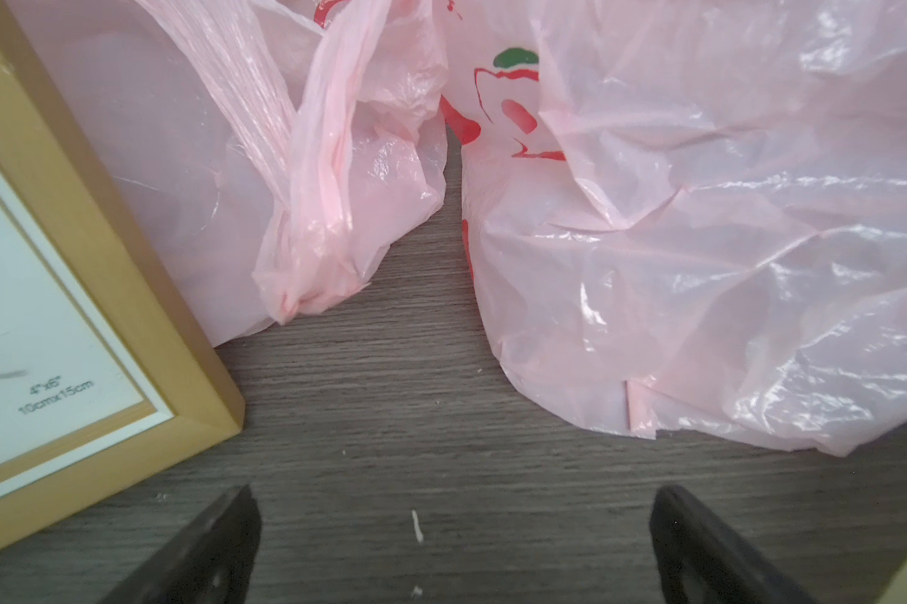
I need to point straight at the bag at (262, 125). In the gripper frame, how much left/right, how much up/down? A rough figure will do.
2 in to the left; 3 in up.
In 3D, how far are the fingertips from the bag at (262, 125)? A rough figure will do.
5 in.
